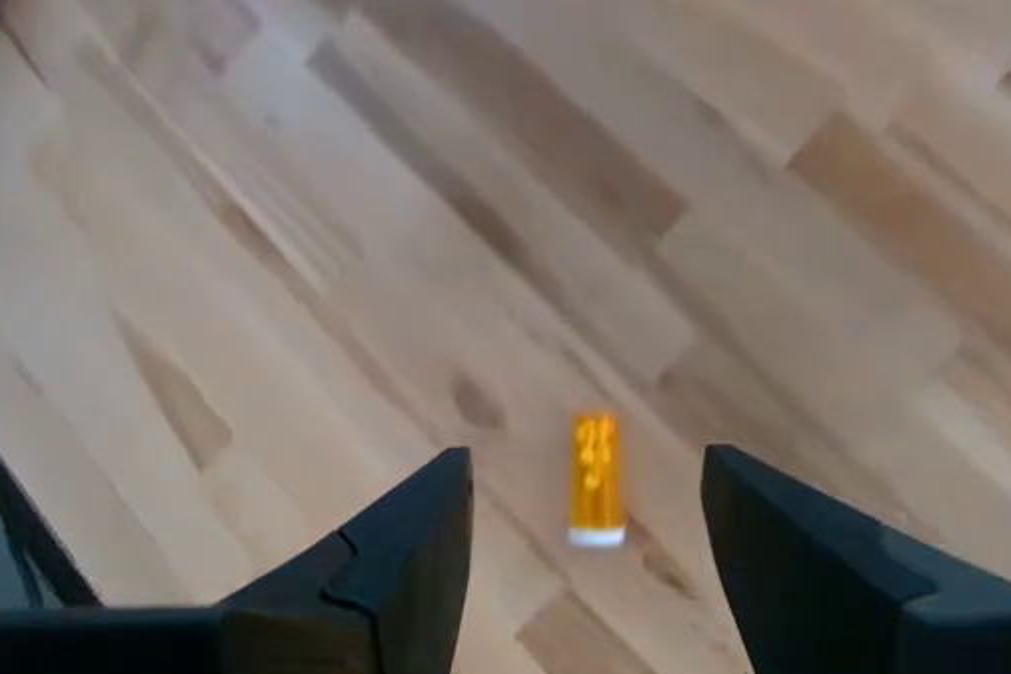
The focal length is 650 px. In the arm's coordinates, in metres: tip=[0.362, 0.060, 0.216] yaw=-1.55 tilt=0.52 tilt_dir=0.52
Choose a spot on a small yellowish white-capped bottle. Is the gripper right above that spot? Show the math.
Small yellowish white-capped bottle: at (596, 531)
Where the gripper would land: (674, 440)
Offset right in the picture: about -0.037 m
Offset up in the picture: about -0.044 m
Picture right, in the arm's axes = (cos(yaw), sin(yaw)) = (cos(-1.55), sin(-1.55)) = (0.021, -1.000)
Picture up, in the arm's axes = (-sin(yaw), cos(yaw)) = (1.000, 0.021)
Move = offset right * picture right + offset up * picture up = -0.037 * (0.021, -1.000) + (-0.044) * (1.000, 0.021) = (-0.045, 0.036) m
Goal = tip + move = (0.362, 0.060) + (-0.045, 0.036) = (0.317, 0.096) m
Length of the move = sqrt((-0.045)^2 + 0.036^2) = 0.058 m
Lined up (within 0.02 m)? 0.058 >= 0.02, so no
